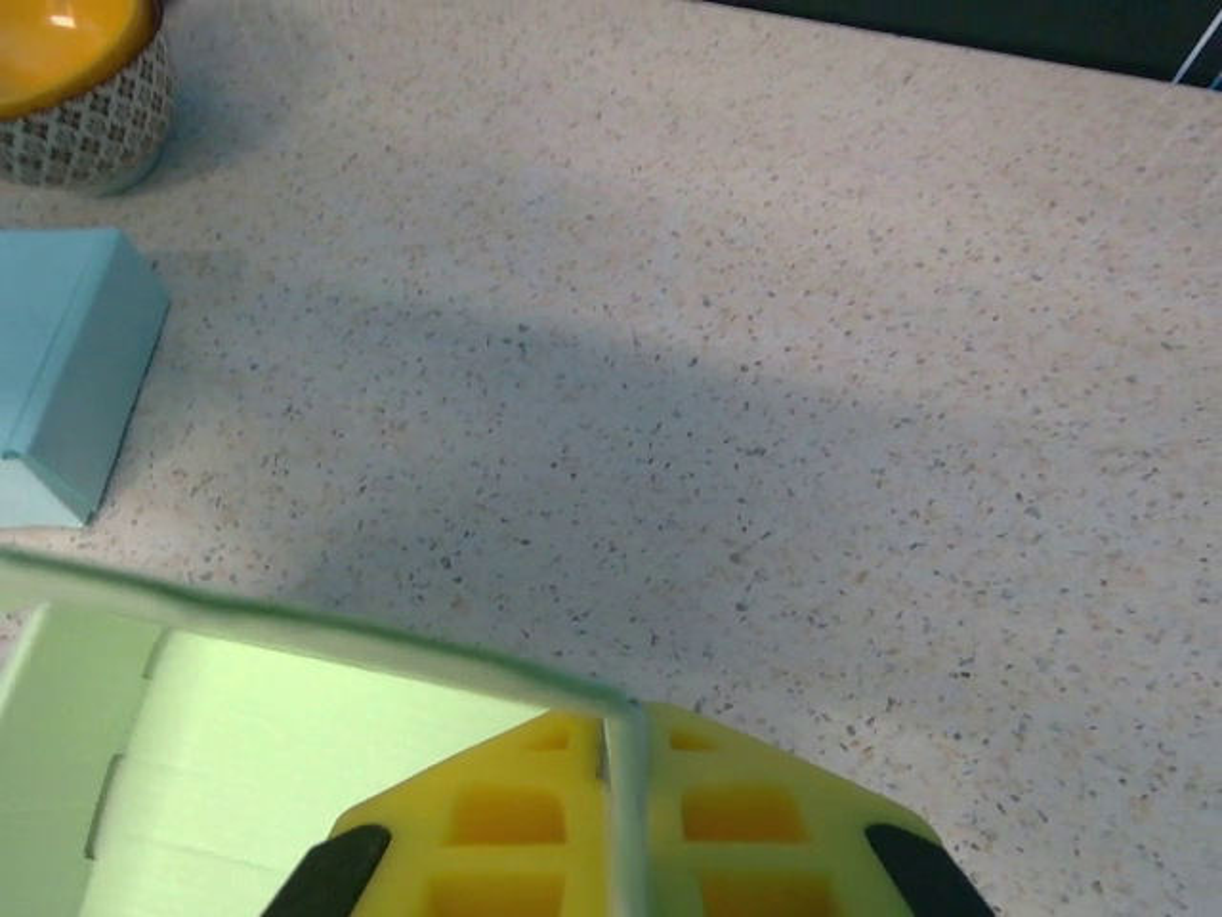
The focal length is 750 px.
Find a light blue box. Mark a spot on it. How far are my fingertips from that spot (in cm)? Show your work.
Where the fingertips would meet: at (624, 744), depth ≈ 9.3 cm
Light blue box: at (83, 300), depth ≈ 26.4 cm
Ahead = object depth − fingertip depth = 26.4 − 9.3 = 17.1 cm
Right of the fingertips ≈ -19.1 cm
Down from the fingertips ≈ -9.4 cm
Distance = √(ahead² + right² + down²) = √(17.1² + (-19.1)² + (-9.4)²) = 27.3 cm
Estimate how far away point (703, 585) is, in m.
0.26
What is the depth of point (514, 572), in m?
0.26
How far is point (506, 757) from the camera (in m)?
0.08
